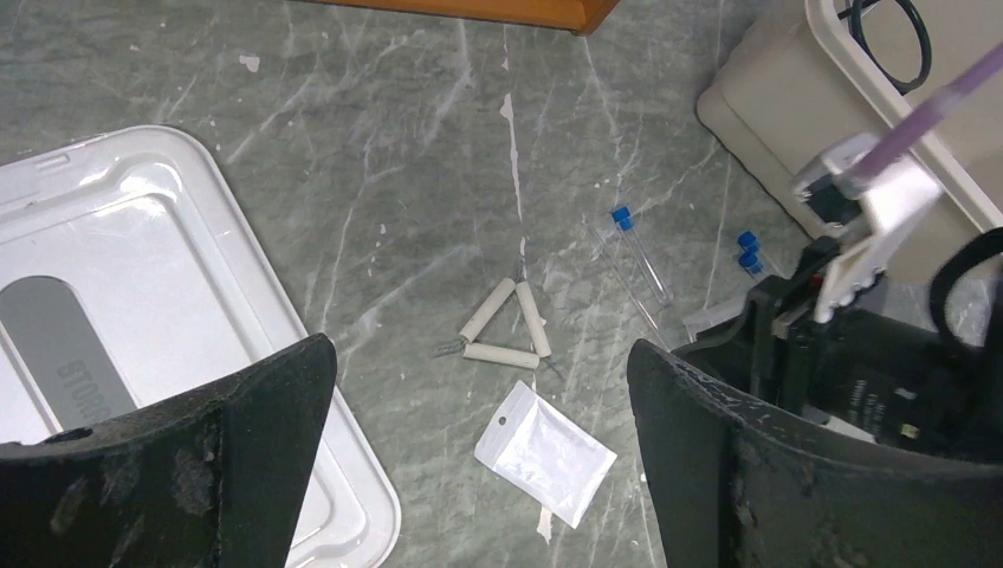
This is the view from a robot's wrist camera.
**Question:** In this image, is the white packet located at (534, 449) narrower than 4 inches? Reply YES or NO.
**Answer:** YES.

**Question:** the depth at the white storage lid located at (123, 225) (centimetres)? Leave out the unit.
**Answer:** 28.0

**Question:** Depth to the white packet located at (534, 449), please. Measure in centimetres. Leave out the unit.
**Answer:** 35.1

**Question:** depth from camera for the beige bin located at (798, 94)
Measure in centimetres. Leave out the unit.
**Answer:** 36.5

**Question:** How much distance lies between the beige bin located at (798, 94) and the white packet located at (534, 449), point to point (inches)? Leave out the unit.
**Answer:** 12.4

